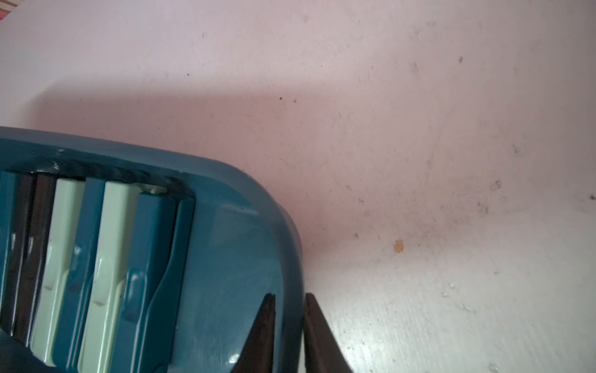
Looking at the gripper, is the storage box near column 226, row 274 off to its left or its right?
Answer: left
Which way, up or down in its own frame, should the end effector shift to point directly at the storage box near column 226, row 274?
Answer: Down
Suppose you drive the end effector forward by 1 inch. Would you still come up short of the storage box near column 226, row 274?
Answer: Yes
